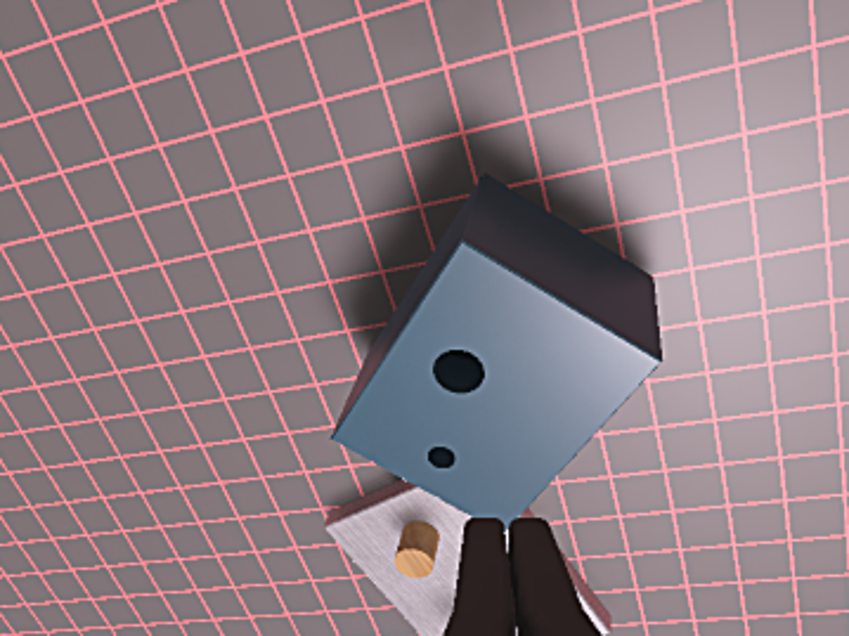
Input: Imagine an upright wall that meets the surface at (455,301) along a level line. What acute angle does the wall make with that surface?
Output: around 90°
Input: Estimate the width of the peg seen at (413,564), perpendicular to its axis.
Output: around 13 millimeters
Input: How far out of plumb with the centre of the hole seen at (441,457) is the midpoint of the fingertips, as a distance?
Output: around 54 millimeters
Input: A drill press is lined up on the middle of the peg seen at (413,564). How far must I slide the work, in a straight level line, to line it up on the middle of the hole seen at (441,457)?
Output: around 64 millimeters
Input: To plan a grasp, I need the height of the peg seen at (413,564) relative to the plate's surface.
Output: around 13 millimeters
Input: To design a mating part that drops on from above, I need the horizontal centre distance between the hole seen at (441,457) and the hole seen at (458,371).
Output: around 27 millimeters
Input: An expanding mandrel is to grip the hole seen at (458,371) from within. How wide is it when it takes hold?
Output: around 13 millimeters
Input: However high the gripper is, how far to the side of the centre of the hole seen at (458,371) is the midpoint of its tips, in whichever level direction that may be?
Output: around 28 millimeters
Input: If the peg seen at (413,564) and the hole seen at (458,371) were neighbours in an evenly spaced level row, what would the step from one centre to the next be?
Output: around 91 millimeters
